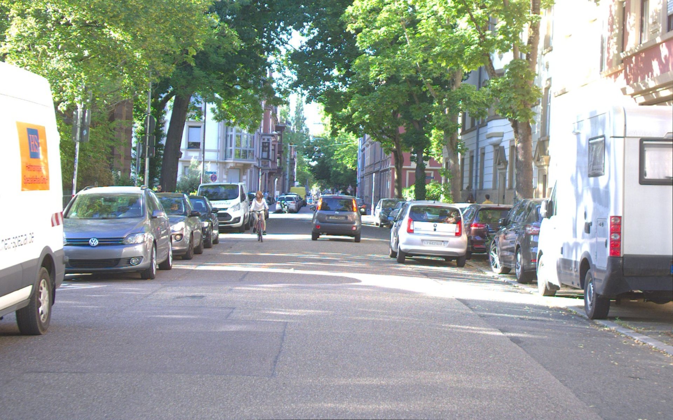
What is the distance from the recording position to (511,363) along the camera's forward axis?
11381 millimetres

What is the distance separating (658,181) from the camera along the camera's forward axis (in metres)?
15.1

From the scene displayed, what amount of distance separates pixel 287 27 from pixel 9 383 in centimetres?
5438

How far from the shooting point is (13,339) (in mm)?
11792

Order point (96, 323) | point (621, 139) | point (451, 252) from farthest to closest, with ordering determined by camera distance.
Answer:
point (451, 252)
point (621, 139)
point (96, 323)

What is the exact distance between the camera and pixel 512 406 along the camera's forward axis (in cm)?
902

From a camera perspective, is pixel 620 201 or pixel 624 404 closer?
pixel 624 404

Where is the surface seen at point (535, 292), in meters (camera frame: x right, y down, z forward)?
(3.57, 1.54, 21.40)

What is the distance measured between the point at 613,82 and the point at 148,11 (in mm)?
14894

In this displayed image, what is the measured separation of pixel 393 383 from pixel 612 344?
4.66m

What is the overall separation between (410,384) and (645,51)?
19355 mm

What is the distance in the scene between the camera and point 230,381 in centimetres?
943

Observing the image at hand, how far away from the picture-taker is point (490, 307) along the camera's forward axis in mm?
17351

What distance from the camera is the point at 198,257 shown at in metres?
26.3

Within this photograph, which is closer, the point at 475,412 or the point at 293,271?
the point at 475,412

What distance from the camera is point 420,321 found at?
47.6 feet

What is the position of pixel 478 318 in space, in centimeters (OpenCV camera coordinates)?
(187, 146, 1558)

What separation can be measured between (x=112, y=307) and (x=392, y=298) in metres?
4.43

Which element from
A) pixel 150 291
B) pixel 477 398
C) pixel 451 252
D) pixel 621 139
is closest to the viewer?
pixel 477 398

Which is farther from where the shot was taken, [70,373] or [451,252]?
[451,252]

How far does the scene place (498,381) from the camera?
10.2m

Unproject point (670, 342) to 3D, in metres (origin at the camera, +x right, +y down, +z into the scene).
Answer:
(3.87, 1.57, 13.82)

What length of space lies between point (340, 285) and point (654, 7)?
40.7 ft
